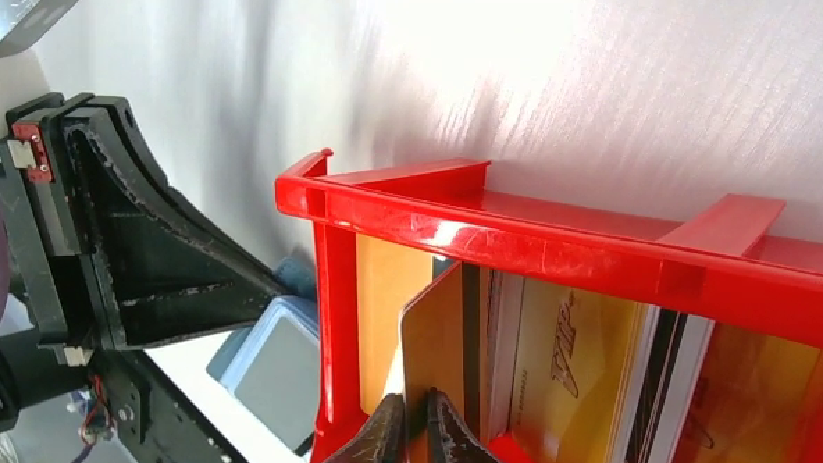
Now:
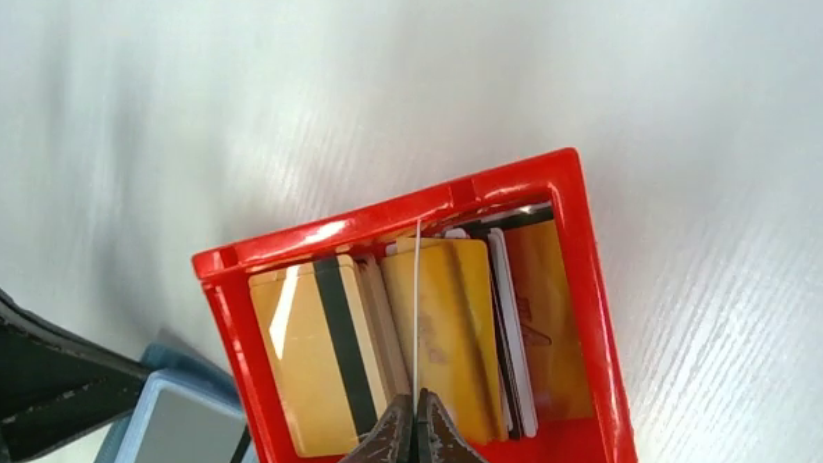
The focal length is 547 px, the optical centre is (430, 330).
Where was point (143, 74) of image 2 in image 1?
out of view
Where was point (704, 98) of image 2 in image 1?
out of view
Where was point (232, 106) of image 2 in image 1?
out of view
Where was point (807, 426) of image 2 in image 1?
out of view
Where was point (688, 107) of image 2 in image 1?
out of view
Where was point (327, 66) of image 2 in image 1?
out of view
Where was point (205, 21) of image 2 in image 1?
out of view
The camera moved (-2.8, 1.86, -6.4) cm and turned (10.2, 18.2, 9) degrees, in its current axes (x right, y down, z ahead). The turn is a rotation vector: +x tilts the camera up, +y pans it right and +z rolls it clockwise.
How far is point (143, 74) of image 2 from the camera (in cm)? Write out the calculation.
Same point in image 1: out of view, so can't triangulate
Depth by eye ≈ 27.6 cm
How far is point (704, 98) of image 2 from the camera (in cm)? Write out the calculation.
Same point in image 1: out of view, so can't triangulate
Depth by eye ≈ 20.9 cm
